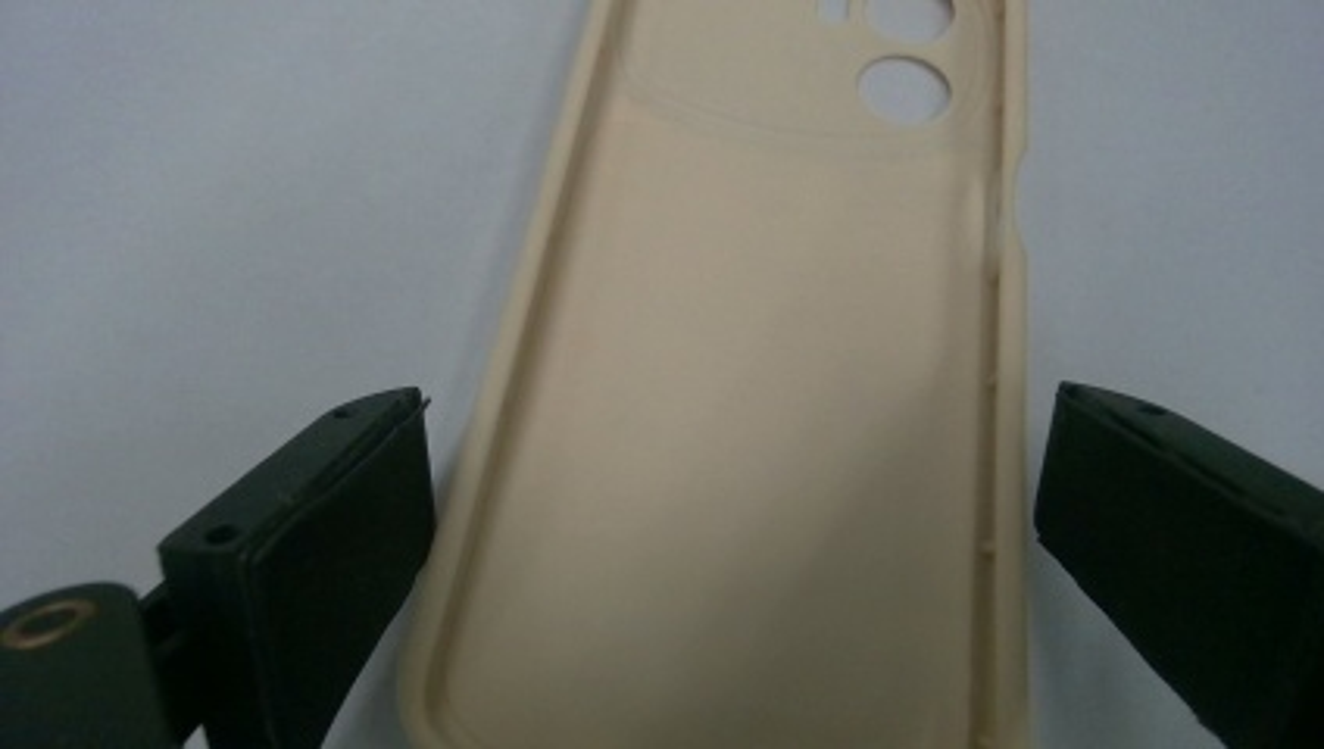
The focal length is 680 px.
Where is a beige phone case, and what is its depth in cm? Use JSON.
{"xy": [722, 578], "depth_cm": 9.1}
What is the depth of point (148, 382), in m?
0.111
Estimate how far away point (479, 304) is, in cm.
11.6
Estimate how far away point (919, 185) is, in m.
0.127
